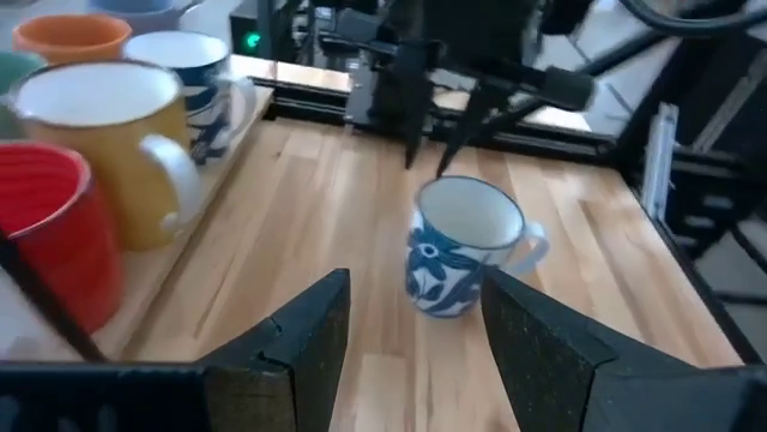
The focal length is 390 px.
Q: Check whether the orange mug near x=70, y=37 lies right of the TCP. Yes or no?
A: no
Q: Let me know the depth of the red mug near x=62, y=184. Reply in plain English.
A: Roughly 22.6 centimetres.
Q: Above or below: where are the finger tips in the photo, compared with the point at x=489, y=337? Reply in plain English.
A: In the photo, the finger tips are above the point at x=489, y=337.
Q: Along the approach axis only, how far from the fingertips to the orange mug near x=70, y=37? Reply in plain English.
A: The orange mug near x=70, y=37: 30.5 centimetres.
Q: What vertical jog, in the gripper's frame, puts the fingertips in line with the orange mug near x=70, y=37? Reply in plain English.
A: The gripper's vertical error to the orange mug near x=70, y=37, expressed in its own frame, is 9.3 centimetres up.
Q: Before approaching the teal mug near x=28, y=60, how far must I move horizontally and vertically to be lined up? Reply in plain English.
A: 29.6 centimetres left and 6.9 centimetres up to line up with the teal mug near x=28, y=60.
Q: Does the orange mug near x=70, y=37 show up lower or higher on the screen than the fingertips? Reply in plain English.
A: In the picture, the orange mug near x=70, y=37 appears higher than the fingertips.
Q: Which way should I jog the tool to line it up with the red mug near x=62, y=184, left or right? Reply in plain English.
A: Hmm, left.
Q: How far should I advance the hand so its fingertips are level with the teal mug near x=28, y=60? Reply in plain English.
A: The teal mug near x=28, y=60: 23.3 centimetres.
